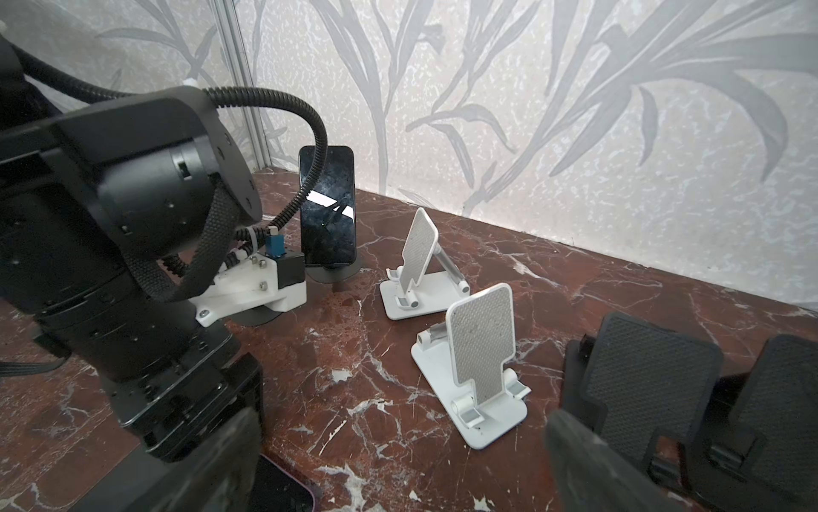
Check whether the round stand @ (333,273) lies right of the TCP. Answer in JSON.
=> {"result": false}
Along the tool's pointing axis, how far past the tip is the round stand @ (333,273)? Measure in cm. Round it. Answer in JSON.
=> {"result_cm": 30}
